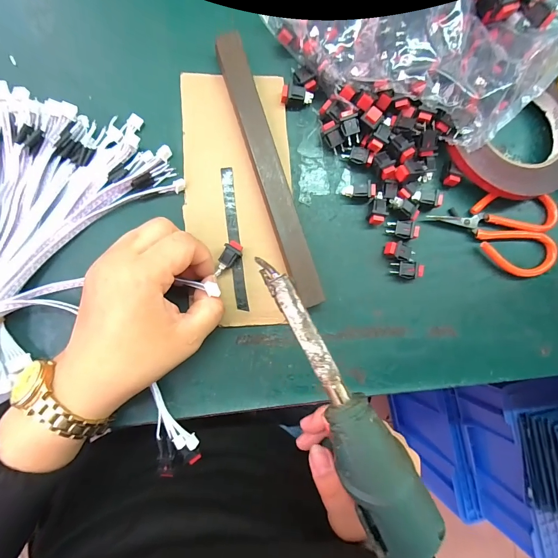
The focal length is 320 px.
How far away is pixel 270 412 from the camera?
1.171 feet

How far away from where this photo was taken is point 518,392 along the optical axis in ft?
2.110

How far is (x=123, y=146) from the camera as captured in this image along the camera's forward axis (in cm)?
23.7

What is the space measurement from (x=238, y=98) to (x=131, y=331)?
0.186m

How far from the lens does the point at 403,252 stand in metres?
0.261

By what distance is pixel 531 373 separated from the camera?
281 mm

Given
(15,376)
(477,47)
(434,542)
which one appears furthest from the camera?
(477,47)

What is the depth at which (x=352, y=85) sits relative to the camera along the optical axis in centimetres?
23.9

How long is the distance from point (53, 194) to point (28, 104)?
0.187ft

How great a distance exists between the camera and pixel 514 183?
0.863 feet

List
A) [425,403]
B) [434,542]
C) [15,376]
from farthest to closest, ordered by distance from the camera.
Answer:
[425,403] > [15,376] > [434,542]

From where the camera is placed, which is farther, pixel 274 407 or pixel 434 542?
pixel 274 407

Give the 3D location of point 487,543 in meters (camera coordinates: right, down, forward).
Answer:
(0.778, 0.990, 1.212)

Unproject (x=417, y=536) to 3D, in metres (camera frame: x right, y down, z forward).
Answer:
(0.071, 0.133, 0.167)

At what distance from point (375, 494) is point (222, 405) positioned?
0.402 ft

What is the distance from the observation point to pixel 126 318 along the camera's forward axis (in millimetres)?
179

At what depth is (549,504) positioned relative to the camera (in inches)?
22.59

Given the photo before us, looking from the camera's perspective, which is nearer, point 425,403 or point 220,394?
point 220,394

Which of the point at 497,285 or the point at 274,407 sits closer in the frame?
the point at 274,407

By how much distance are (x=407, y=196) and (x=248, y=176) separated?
12.8cm

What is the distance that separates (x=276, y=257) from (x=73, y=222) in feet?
0.485

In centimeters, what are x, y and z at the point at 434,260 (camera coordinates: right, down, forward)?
(13.0, -1.6, 27.3)

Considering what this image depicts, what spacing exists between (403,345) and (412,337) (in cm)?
1.0
